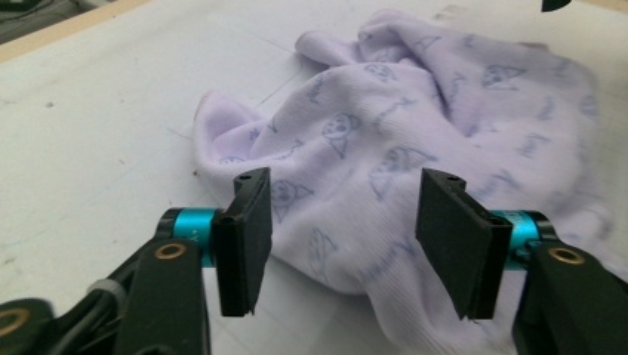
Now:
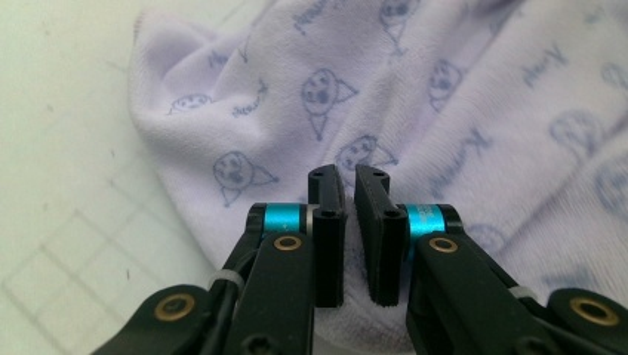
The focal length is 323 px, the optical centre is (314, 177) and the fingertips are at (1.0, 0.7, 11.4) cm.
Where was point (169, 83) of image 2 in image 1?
[217, 145]
